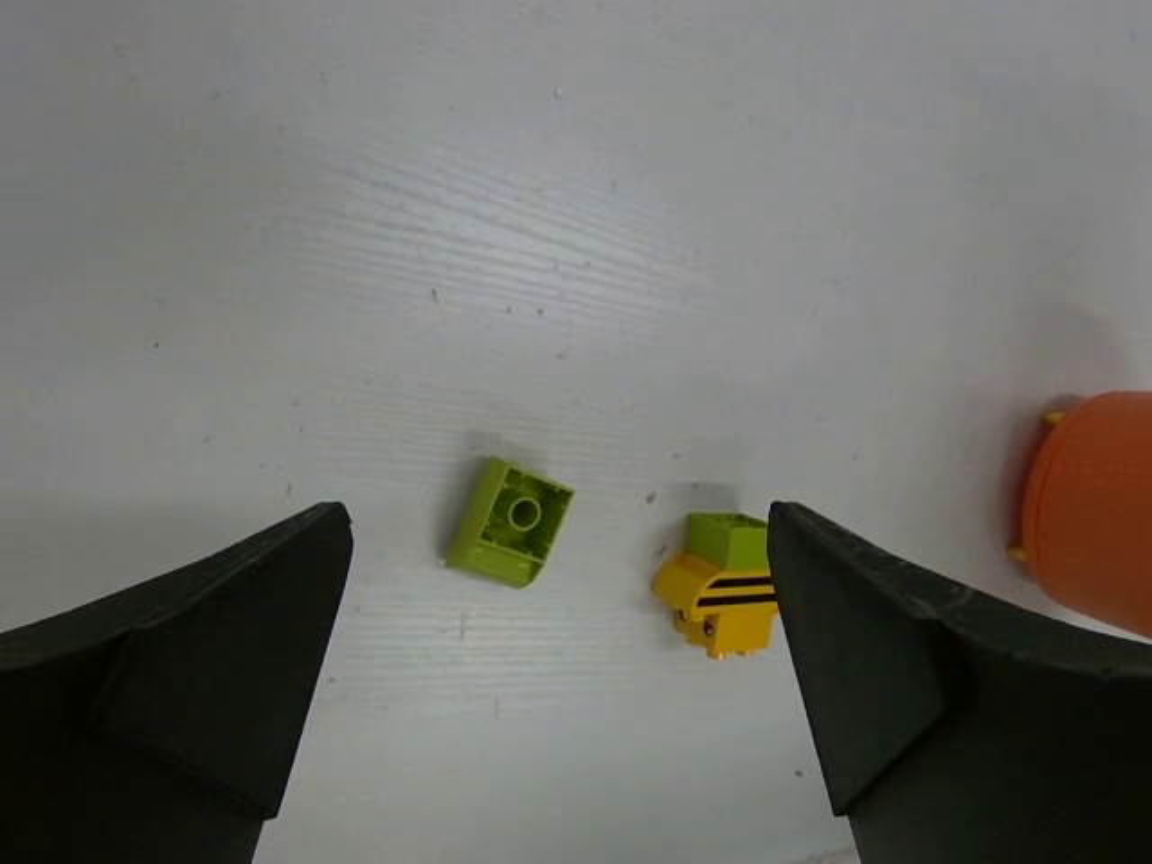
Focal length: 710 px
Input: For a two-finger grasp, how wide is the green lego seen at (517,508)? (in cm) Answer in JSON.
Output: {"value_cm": 3.5}
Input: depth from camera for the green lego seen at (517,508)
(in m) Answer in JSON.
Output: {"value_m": 0.278}
